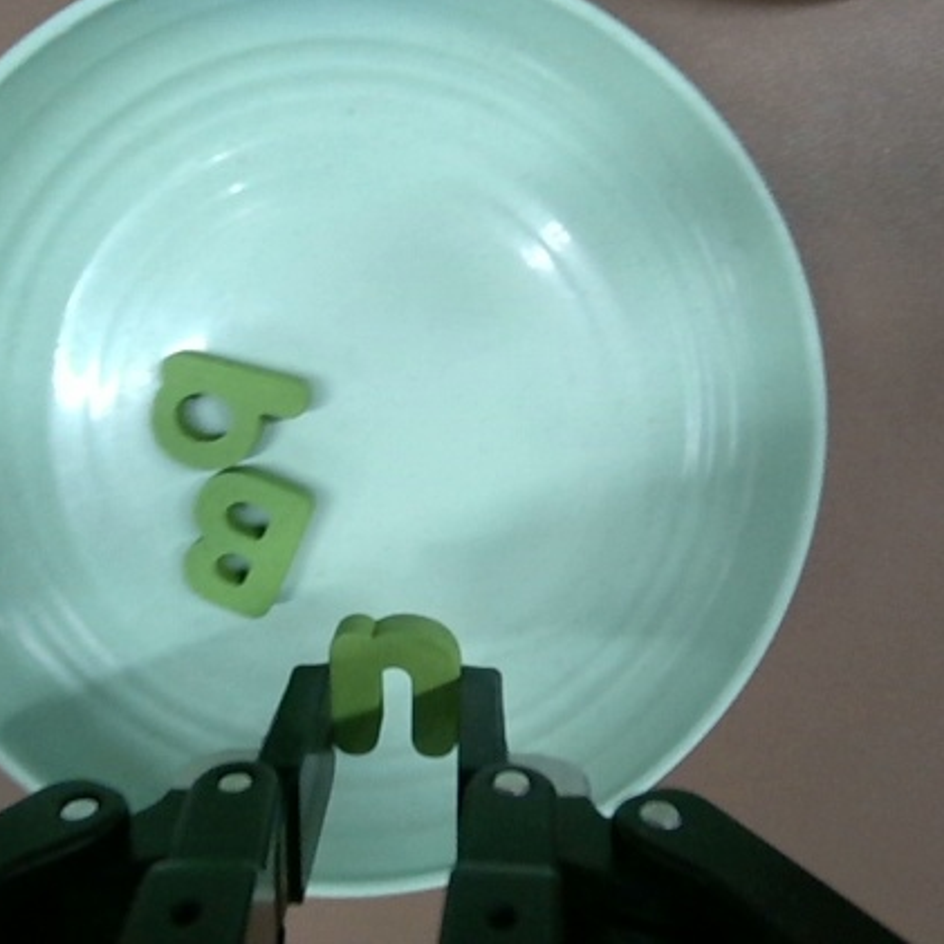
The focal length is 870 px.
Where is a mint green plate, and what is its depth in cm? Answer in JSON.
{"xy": [375, 169], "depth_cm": 19.1}
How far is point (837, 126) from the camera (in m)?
0.199
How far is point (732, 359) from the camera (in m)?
0.189
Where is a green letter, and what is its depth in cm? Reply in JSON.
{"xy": [254, 516], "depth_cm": 19.7}
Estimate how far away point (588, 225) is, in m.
0.193
